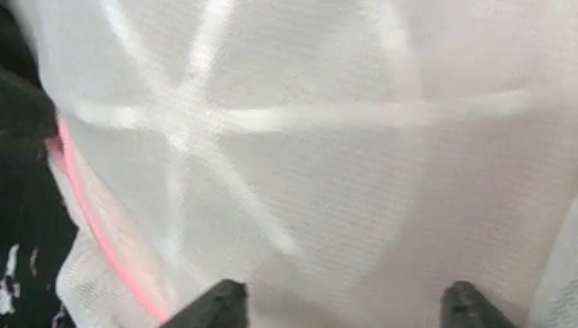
The distance between the lens and pixel column 289, row 46 is 140 millimeters.
A string stretched from pixel column 289, row 46 to pixel column 323, row 298 would measure 51 millimeters.
Pixel column 420, row 58 appears at a camera distance of 135 millimeters.
Looking through the camera, pixel column 301, row 64 is about 140 millimeters away.
The distance of pixel column 185, row 68 from pixel column 301, row 64 is about 23 millimeters.
